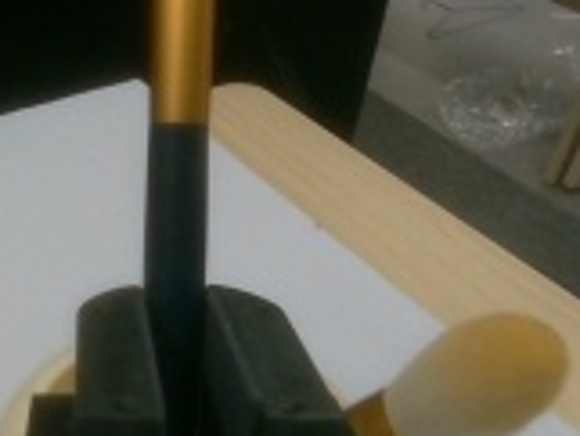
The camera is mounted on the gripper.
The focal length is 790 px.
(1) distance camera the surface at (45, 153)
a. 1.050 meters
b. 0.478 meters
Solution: b
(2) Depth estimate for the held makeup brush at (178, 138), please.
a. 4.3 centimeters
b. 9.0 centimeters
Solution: b
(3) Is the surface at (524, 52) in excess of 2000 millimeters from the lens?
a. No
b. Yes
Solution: b
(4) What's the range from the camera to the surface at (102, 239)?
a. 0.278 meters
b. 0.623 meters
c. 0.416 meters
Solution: c
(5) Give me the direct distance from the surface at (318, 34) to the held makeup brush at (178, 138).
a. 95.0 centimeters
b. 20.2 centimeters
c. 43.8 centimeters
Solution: a
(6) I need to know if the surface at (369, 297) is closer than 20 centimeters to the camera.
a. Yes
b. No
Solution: b
